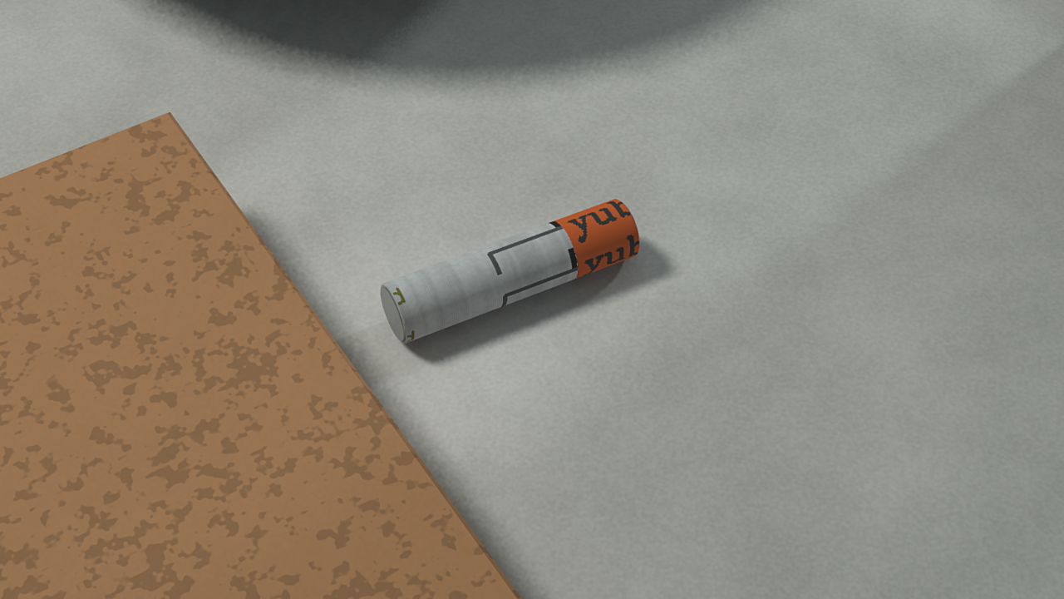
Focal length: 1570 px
Q: Let me know the depth of the battery at (509,270). Measure in centimetres.
A: 25.9 cm.
Q: what depth is the spot at (1049,51) at
Measure in centimetres.
A: 31.1 cm.
Q: Camera distance of the spot at (185,71)? Measure in centimetres.
A: 30.5 cm.
Q: How far into the scene is the spot at (106,375), counting from the camera? Measure in centimetres.
A: 22.9 cm.
Q: I want to know how far the spot at (740,211) is from the camera. Measure in centimetres.
A: 28.2 cm.
Q: please estimate depth for the spot at (289,349)
Measure in centimetres.
A: 23.3 cm.
